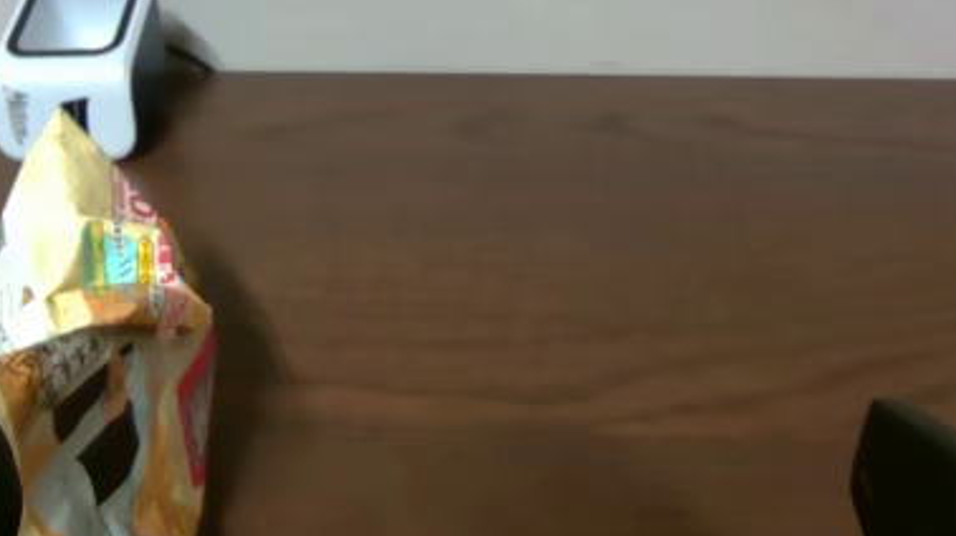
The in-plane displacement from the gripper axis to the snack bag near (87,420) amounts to 9 centimetres to the left and 8 centimetres down.
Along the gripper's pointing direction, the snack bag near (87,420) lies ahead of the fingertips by 10 centimetres.
